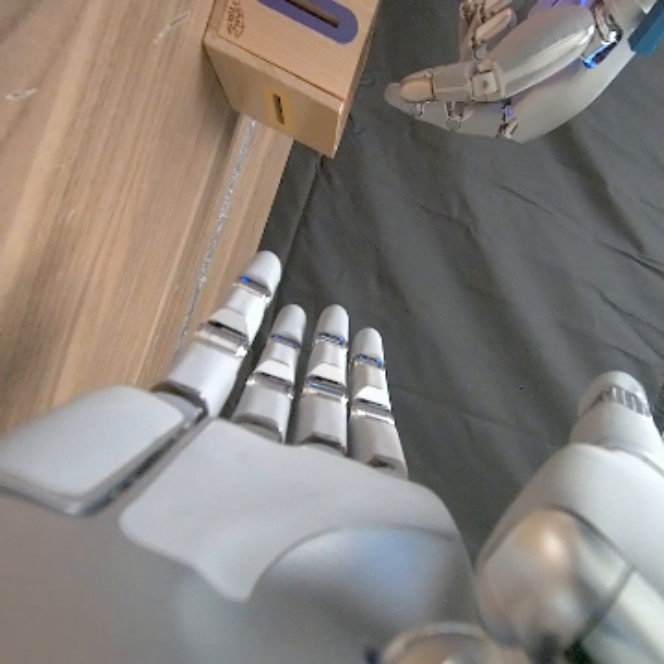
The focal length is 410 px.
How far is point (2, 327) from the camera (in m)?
0.16
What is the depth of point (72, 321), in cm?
21.1
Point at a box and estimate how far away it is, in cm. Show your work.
Position in the image: (284, 45)
Opposite edges: (205, 34), (357, 79)
Apparent size = √((357 - 205)² + (79 - 34)²) = 159 px
True size ≈ 9.4 cm
Distance from the camera = focal length · true size / apparent size = 410 · 9.4 / 159 = 24.2 cm
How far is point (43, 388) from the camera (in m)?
0.20
